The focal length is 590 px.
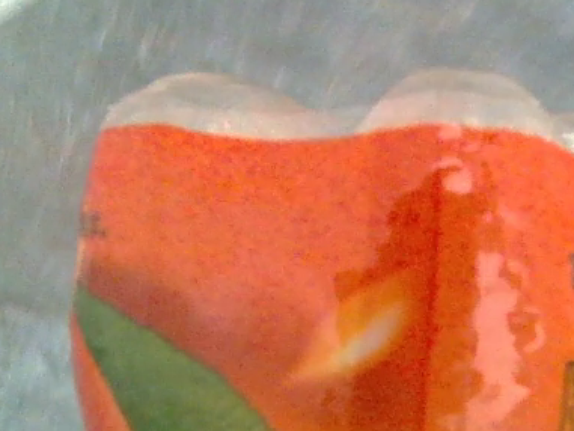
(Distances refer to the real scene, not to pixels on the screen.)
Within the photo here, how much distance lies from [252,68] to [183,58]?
2.9cm

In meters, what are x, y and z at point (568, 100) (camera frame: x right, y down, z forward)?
(0.142, -0.058, 0.288)

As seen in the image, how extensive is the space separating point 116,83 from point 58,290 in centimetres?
8.6

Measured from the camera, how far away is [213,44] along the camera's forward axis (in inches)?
10.38

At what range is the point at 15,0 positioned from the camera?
0.255 metres

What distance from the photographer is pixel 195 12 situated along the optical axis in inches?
10.47

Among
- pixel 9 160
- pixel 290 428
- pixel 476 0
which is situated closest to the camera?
pixel 290 428

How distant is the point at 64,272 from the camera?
0.229 metres

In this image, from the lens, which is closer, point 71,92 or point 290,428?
point 290,428

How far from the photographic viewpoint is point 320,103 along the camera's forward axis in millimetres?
265

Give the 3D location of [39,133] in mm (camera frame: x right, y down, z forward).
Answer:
(-95, -31, 241)

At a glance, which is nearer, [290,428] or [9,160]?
[290,428]

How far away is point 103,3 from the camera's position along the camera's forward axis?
0.852ft

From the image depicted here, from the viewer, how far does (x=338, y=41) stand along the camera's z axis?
27.4 centimetres

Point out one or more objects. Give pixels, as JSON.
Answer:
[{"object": "orange-labelled bottle", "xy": [384, 344]}]

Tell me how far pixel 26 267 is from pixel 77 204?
0.098ft

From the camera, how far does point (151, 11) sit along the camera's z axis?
263 millimetres
